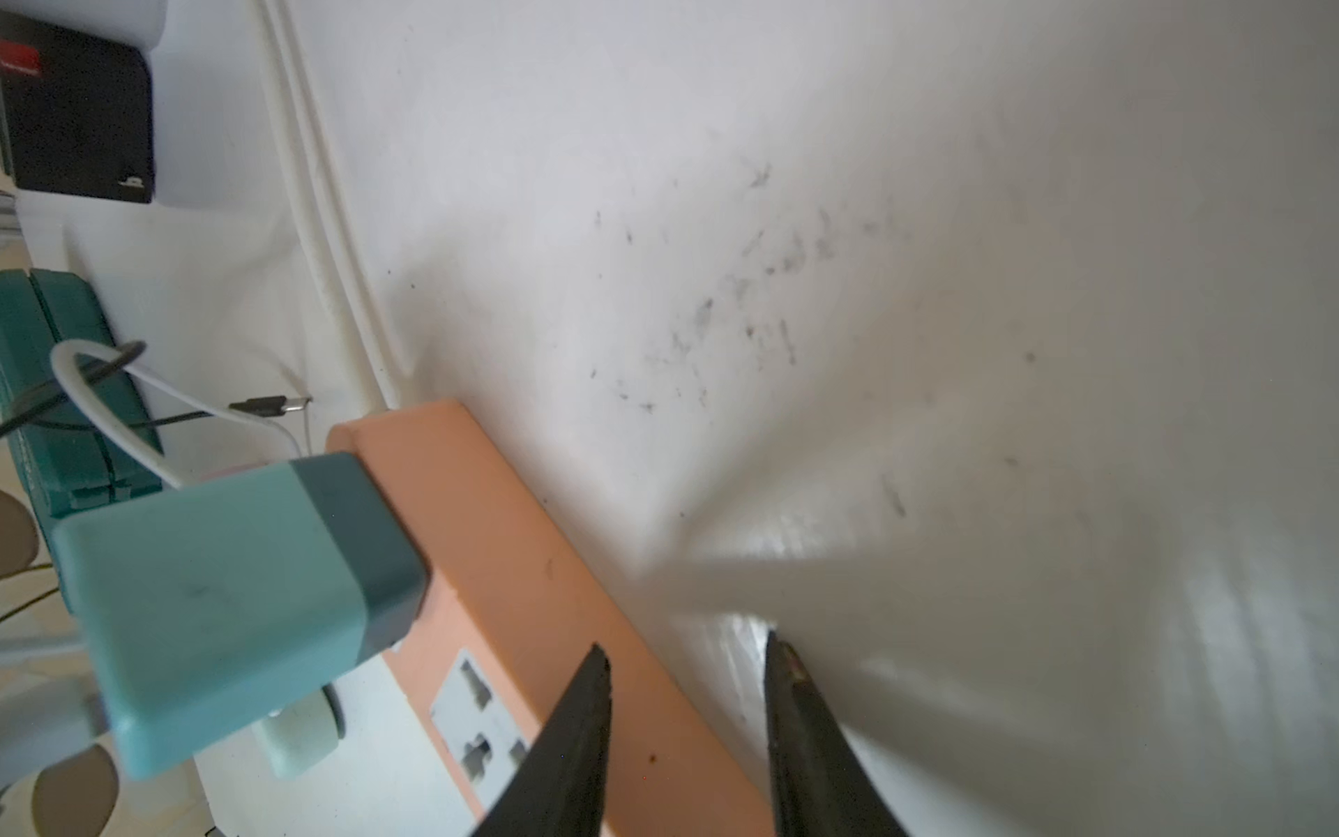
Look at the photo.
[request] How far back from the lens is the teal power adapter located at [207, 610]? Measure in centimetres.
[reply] About 8.0 centimetres.
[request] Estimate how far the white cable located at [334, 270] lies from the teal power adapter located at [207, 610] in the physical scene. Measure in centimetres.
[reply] About 11.7 centimetres.
